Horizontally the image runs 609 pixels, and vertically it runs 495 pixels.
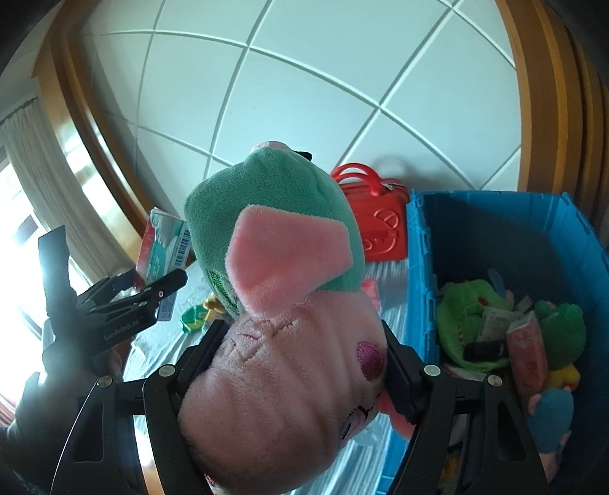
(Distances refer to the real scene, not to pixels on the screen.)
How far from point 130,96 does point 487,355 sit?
1353 millimetres

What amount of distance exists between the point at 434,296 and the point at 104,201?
1.363 m

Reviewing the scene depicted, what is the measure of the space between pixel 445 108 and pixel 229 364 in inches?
28.67

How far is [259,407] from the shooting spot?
0.060m

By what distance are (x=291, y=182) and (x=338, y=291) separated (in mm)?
50

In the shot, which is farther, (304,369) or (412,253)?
(412,253)

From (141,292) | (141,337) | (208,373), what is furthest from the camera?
(141,337)

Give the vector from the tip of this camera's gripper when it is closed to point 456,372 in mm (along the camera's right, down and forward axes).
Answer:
(233, 131, 135)

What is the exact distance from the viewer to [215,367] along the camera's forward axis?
2.89 inches

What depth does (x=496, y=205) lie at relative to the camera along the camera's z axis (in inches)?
13.60

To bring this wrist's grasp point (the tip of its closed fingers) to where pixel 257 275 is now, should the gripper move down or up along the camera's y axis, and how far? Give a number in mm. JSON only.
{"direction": "up", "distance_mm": 31}

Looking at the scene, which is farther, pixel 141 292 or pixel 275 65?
pixel 275 65

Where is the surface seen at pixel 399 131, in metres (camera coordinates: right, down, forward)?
(0.283, -0.365, 0.552)

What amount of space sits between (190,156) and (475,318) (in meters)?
1.008

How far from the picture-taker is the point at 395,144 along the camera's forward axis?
23.00 inches

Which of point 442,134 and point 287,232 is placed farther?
point 442,134

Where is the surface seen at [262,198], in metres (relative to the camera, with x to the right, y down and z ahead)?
(-0.016, -0.025, 0.094)

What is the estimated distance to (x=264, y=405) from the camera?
0.061m

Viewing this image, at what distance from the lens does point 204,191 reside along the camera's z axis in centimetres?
9.4

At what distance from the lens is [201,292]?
91.1 centimetres

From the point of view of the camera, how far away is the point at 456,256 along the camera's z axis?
45.6 centimetres

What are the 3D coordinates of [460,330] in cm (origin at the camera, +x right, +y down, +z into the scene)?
(28.8, 12.7, 33.8)

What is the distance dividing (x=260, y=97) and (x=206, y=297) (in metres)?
0.748

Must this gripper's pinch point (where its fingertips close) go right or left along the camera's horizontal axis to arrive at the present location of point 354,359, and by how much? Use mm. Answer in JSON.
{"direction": "right", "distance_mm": 19}

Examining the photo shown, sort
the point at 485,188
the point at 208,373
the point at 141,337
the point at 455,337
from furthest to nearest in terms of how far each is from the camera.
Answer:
the point at 141,337 → the point at 485,188 → the point at 455,337 → the point at 208,373

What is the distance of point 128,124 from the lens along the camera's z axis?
2.277ft

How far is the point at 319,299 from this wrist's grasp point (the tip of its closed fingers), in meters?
0.047
